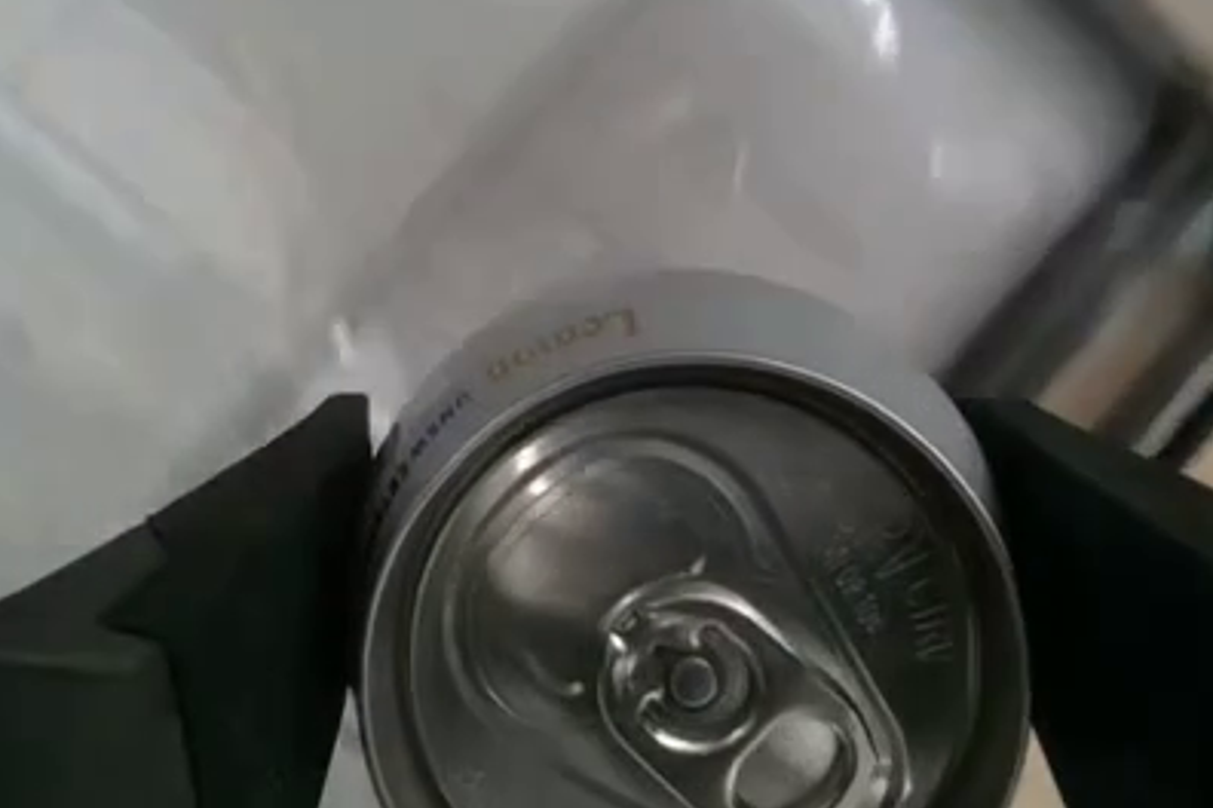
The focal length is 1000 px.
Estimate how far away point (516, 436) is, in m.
0.084
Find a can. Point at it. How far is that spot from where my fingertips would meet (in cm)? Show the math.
Where the fingertips would meet: at (668, 439), depth ~ 10.9 cm
Can: at (693, 625), depth ~ 8.6 cm
Ahead = object depth - fingertip depth = 8.6 - 10.9 = -2.3 cm
Right of the fingertips ~ 0.0 cm
Down from the fingertips ~ 1.2 cm
Distance = sqrt(ahead**2 + right**2 + down**2) = sqrt((-2.3)**2 + 0.0**2 + 1.2**2) = 2.6 cm
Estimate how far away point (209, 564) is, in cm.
6.9
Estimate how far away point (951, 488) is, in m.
0.085
